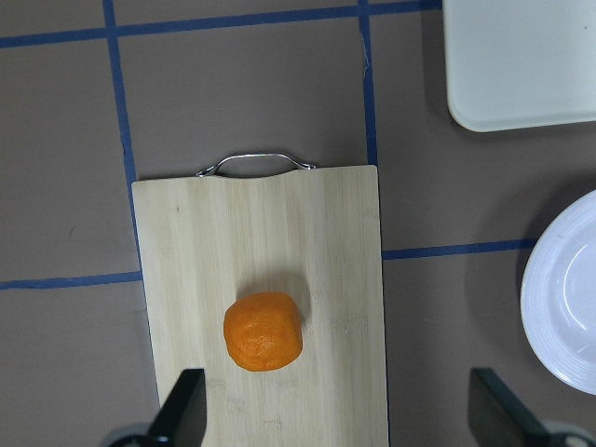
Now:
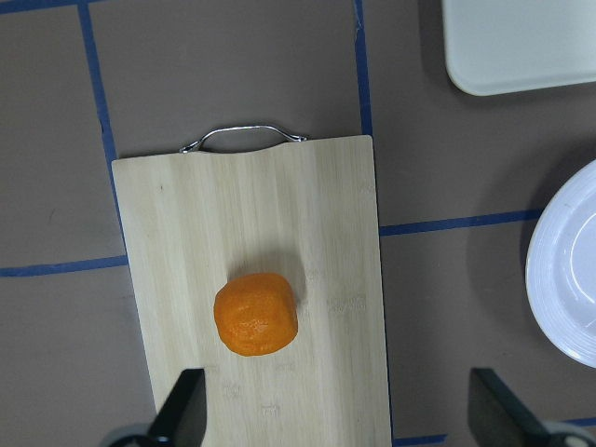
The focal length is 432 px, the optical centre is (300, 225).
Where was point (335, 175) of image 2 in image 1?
[342, 201]
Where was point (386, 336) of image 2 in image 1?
[386, 356]
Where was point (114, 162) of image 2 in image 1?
[134, 183]
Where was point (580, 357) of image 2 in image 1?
[571, 380]
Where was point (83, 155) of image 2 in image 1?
[105, 175]
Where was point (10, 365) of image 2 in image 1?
[24, 374]
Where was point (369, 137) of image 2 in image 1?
[374, 167]
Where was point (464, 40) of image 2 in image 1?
[465, 80]
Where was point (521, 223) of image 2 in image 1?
[516, 252]
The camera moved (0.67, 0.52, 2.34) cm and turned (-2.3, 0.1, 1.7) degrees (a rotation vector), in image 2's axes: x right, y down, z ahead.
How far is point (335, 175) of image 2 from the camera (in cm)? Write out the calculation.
In image 1: (342, 201)
Lens distortion: small
Without the rotation = (342, 201) rotated by (2.3, -0.1, -1.7) degrees = (340, 182)
Shift in y = 182 - 175 = 7 px, too small to triangulate
Estimated depth ≈ 40.4 cm
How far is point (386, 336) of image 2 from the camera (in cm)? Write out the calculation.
In image 1: (386, 356)
Lens distortion: small
Without the rotation = (386, 356) rotated by (2.3, -0.1, -1.7) degrees = (388, 335)
Shift in x = 388 - 386 = 2 px, too small to triangulate
Estimated depth ≈ 44.3 cm
